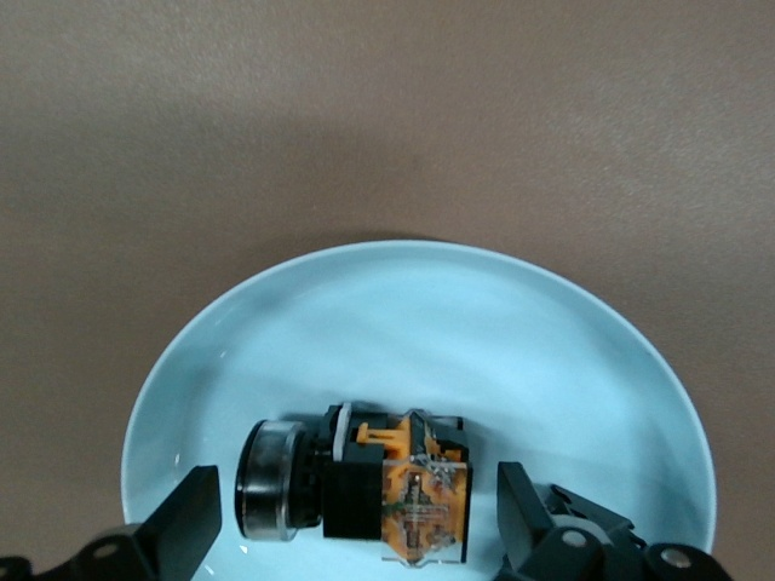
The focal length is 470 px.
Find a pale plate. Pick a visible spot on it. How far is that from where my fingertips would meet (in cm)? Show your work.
Where the fingertips would meet: pixel (361, 473), depth ≈ 16.4 cm
Pale plate: pixel (451, 329), depth ≈ 14.5 cm
Ahead = object depth - fingertip depth = 14.5 - 16.4 = -1.9 cm
Right of the fingertips ≈ 2.9 cm
Down from the fingertips ≈ -5.2 cm
Straight-line distance = sqrt(ahead^2 + right^2 + down^2) = sqrt((-1.9)^2 + 2.9^2 + (-5.2)^2) = 6.2 cm
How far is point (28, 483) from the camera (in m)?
0.17
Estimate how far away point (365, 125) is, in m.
0.13
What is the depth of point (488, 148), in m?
0.13
